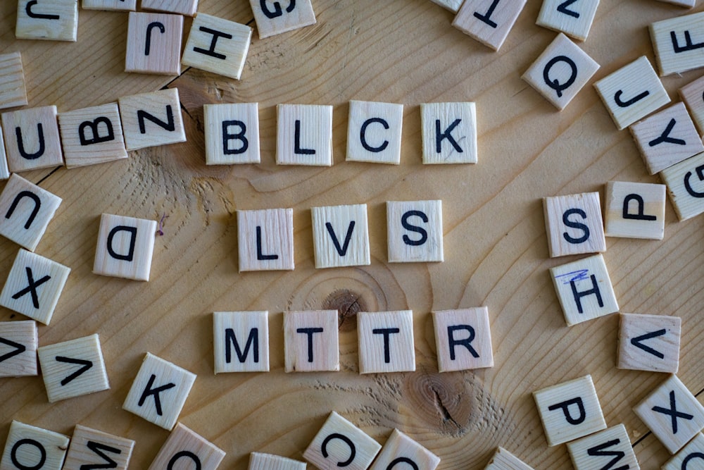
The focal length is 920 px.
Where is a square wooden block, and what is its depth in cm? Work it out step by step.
Location: (159, 392)
Edge pixels: (148, 421), (170, 362)
Span in pixels = sqrt((170 - 148)^2 + (421 - 362)^2) = 63 px
True span: about 2.0 cm
Distance from the camera = focal length * true span / span in pixels = 920 * 2.0 / 63 = 29.2 cm
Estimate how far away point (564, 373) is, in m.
0.302
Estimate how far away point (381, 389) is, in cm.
30.0
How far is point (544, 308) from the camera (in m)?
0.302
